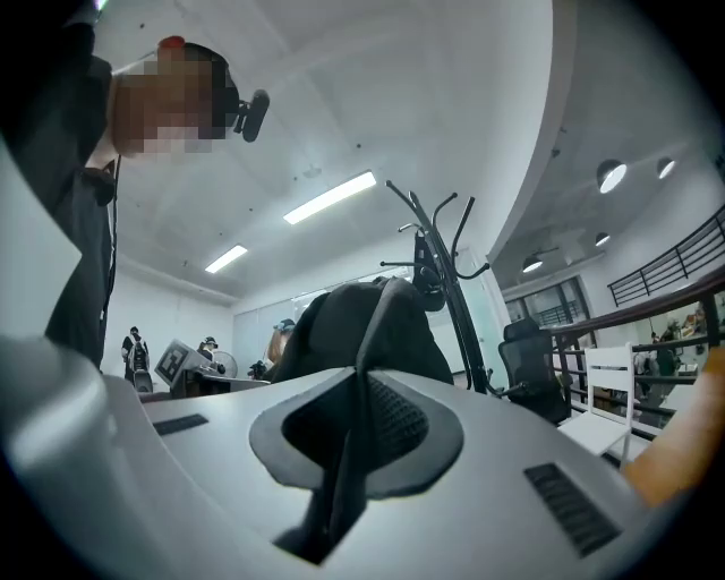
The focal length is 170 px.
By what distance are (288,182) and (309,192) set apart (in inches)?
13.36

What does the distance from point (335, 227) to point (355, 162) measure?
41.71 inches

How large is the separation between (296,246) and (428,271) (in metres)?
2.962

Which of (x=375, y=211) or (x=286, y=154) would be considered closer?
(x=286, y=154)

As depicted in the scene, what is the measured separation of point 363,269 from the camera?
2.575 meters

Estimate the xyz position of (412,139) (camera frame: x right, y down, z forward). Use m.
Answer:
(0.626, -1.853, 1.715)

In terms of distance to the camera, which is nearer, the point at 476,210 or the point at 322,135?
the point at 322,135

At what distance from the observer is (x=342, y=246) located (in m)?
2.871

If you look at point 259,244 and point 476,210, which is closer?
point 476,210

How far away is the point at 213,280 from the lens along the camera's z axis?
3173 millimetres

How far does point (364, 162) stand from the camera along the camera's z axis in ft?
6.563

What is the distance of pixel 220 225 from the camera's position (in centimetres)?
246.4

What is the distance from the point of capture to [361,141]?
1.732 m

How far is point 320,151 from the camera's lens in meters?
1.792

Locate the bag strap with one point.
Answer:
(339, 489)

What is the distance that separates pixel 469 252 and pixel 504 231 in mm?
683

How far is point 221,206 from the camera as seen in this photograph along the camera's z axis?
2.146 meters

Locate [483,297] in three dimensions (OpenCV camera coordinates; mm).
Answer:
(1703, 141, 2141)
